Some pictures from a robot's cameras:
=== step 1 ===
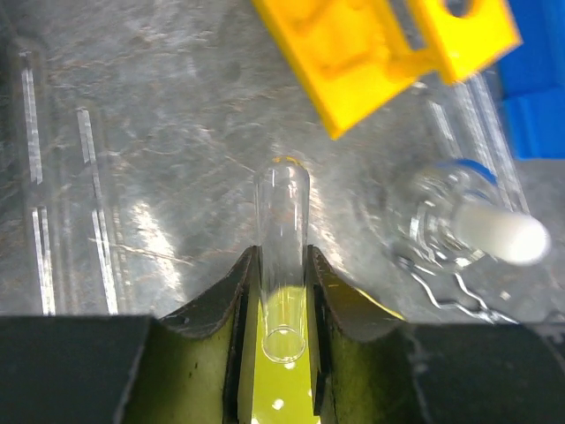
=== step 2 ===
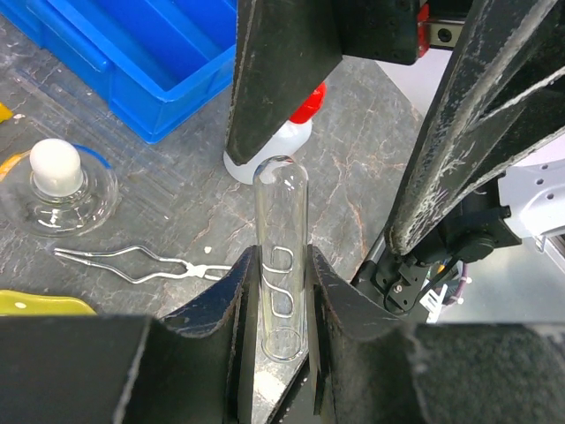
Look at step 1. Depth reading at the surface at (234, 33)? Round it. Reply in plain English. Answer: 9 inches, roughly.
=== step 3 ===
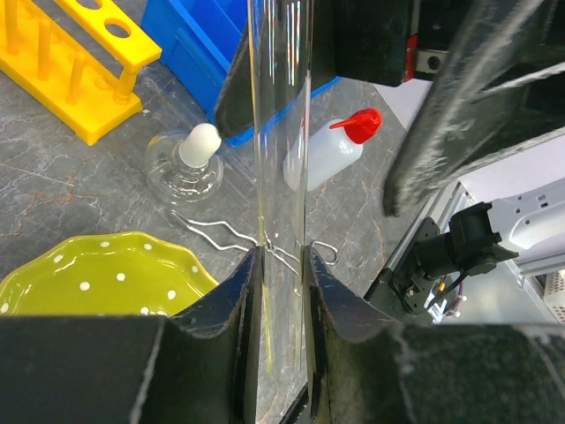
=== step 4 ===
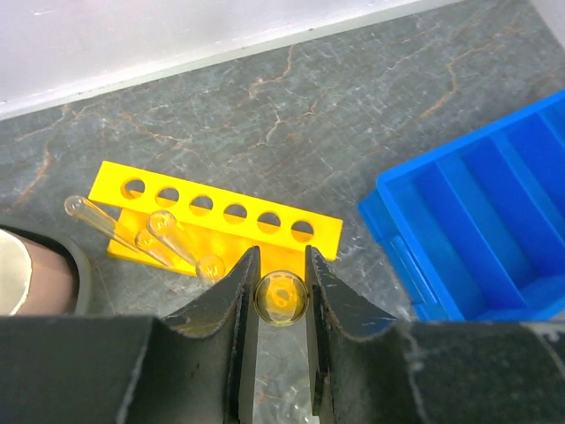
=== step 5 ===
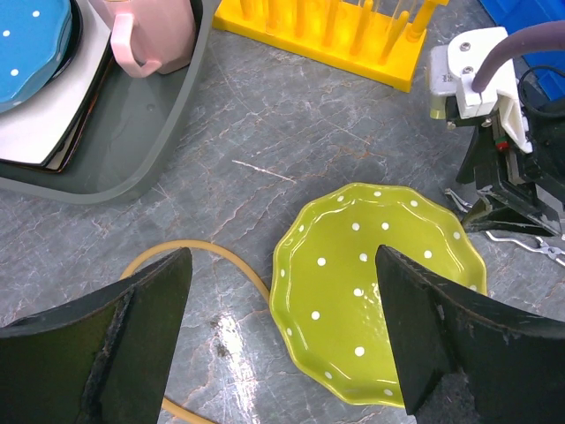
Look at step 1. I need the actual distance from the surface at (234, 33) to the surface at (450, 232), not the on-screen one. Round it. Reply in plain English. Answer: approx 7 inches
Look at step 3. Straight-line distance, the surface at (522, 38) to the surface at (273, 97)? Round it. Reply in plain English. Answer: That's roughly 3 inches.
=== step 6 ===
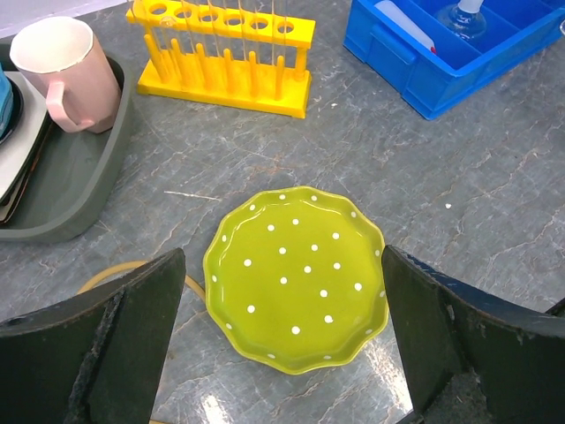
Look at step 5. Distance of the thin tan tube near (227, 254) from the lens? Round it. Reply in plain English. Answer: Roughly 13 inches from the viewpoint.
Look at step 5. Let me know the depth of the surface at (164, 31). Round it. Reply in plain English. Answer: The camera is 12 inches from the surface at (164, 31).
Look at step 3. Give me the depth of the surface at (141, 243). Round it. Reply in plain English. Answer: Maybe 12 inches.
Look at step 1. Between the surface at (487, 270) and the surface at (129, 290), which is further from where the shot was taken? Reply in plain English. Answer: the surface at (487, 270)
